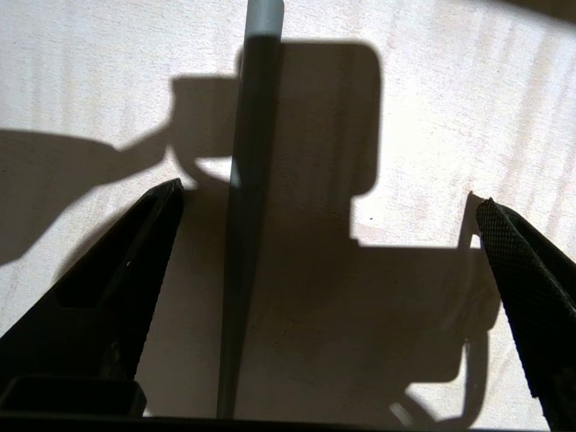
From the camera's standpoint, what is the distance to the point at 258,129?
11.4cm

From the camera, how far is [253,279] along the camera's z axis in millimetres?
125

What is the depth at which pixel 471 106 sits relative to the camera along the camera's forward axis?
0.370 ft

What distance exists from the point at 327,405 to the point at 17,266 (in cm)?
11.2

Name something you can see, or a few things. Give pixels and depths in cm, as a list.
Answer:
- toothbrush (249, 180): 11.8 cm

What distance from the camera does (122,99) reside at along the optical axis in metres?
0.112

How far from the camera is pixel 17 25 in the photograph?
0.107 meters

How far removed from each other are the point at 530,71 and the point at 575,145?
0.089ft

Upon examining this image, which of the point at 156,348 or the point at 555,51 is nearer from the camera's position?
the point at 555,51

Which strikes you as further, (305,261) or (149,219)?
(305,261)

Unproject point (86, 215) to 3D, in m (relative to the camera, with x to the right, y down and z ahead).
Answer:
(-0.061, 0.000, 0.119)

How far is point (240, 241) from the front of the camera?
12.2 cm

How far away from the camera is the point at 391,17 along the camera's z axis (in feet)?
0.352

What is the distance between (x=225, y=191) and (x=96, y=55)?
0.169 ft

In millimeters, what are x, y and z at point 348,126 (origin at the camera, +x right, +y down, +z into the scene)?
(18, -27, 114)

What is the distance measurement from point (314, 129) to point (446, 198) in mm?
46

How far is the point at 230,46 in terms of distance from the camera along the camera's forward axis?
0.109 m
